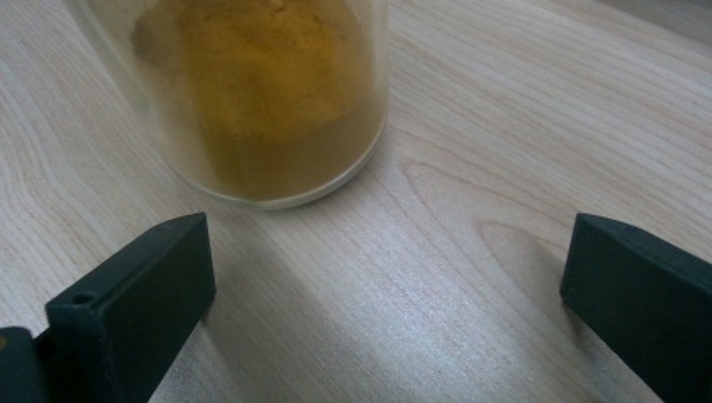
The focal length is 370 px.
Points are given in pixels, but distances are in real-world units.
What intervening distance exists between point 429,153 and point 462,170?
0.044 feet

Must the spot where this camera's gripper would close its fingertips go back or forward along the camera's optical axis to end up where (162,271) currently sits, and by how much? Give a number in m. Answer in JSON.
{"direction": "back", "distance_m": 0.043}

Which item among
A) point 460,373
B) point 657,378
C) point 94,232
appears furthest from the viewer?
point 94,232

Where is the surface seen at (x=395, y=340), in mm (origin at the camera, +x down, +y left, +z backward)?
(41, -12, -109)

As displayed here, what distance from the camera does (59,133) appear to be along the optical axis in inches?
5.83

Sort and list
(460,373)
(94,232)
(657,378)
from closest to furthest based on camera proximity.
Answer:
(657,378)
(460,373)
(94,232)

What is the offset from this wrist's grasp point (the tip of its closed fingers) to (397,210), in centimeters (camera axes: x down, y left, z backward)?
(-0.4, -0.5, -1.3)

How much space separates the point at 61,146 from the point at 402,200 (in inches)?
5.39

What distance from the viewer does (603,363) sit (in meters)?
0.089

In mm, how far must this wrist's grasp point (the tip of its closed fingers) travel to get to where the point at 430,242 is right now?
20

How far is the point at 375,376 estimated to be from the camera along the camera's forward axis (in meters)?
0.102

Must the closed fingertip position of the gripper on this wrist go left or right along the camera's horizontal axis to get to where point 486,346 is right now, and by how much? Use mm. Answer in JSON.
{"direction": "right", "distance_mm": 30}

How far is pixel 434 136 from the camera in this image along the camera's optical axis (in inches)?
5.39

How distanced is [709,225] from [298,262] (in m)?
0.133

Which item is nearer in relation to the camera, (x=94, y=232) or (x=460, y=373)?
(x=460, y=373)

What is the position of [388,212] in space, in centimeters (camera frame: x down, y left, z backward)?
(0.4, -1.1, -12.5)

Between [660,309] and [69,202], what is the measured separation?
0.568ft

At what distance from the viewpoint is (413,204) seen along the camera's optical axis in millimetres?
126

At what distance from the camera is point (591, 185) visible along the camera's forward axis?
0.410 feet

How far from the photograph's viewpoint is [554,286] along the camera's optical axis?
0.112 meters

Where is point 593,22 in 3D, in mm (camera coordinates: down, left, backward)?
(-80, -106, -161)

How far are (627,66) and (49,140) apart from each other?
23.8 centimetres

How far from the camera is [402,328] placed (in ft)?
0.362

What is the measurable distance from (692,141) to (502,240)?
82mm

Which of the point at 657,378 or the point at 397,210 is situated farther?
the point at 397,210

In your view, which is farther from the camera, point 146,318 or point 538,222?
point 538,222

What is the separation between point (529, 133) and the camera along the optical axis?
13.6 cm
